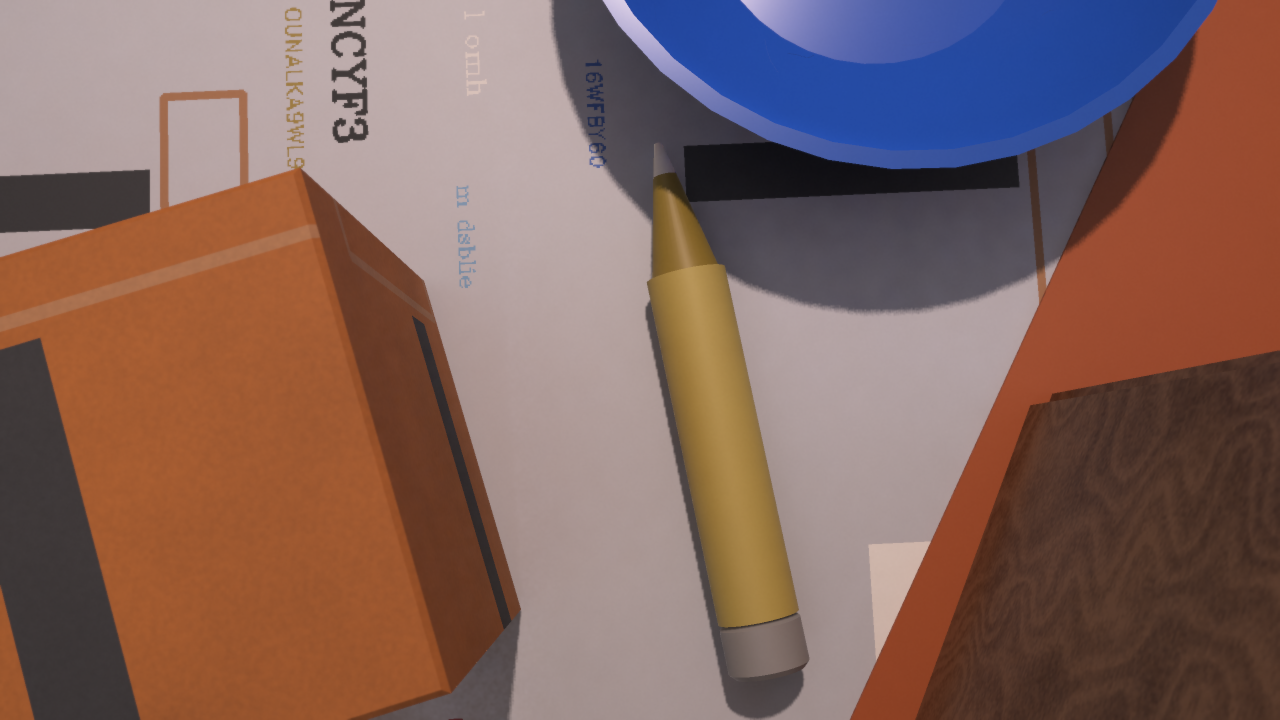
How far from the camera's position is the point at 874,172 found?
0.219 meters

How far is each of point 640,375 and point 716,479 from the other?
27 mm

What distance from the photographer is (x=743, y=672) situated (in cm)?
19.7

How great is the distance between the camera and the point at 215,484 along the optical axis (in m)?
0.131

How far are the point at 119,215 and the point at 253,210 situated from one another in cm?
9.9

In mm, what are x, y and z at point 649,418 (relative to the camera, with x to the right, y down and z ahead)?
(2, 11, 214)

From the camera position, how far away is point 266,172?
0.218 m

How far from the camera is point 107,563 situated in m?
0.130

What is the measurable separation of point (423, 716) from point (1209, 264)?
16.7 centimetres

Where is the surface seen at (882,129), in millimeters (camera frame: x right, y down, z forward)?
(42, -40, 200)

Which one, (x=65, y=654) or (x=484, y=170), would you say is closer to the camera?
(x=65, y=654)

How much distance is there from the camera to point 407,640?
0.129m

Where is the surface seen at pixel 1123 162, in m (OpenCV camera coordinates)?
(0.091, -0.037, 0.218)

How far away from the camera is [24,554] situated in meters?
0.130

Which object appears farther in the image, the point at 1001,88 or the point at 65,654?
the point at 1001,88

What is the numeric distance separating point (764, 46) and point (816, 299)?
4.8cm

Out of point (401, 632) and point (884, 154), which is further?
point (884, 154)

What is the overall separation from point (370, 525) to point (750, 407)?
0.289 feet

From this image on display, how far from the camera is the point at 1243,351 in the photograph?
21.5 cm

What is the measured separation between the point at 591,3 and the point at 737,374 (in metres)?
0.078

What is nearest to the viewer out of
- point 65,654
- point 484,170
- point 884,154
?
point 65,654

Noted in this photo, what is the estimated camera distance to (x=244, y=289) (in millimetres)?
133

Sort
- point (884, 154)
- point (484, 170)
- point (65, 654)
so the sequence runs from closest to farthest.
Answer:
point (65, 654), point (884, 154), point (484, 170)
